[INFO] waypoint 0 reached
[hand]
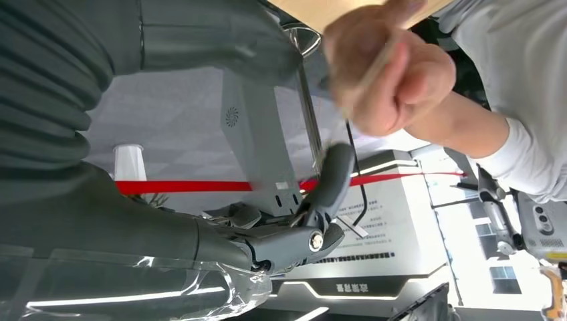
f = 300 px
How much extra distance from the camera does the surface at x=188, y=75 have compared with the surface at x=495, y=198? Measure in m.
0.28
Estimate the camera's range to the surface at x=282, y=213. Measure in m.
1.22
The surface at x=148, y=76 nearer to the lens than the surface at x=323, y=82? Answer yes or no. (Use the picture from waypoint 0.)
yes
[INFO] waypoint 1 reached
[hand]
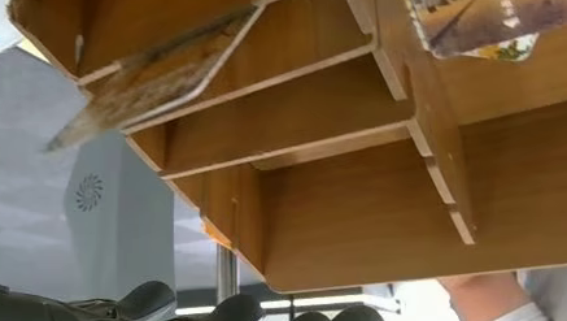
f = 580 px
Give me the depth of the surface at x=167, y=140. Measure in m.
0.23
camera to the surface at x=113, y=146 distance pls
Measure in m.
1.40
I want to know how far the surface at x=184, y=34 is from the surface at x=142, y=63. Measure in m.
0.02
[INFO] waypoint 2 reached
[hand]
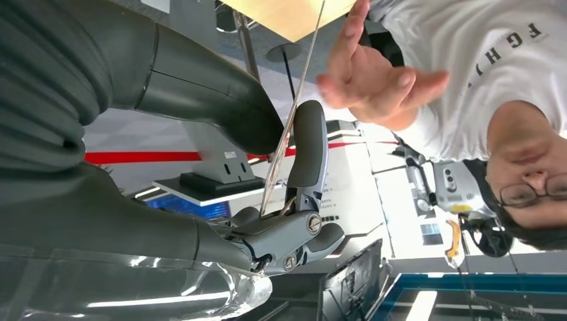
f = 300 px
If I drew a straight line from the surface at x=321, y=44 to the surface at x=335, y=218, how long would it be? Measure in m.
4.51
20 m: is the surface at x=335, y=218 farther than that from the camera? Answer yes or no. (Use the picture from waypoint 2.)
no
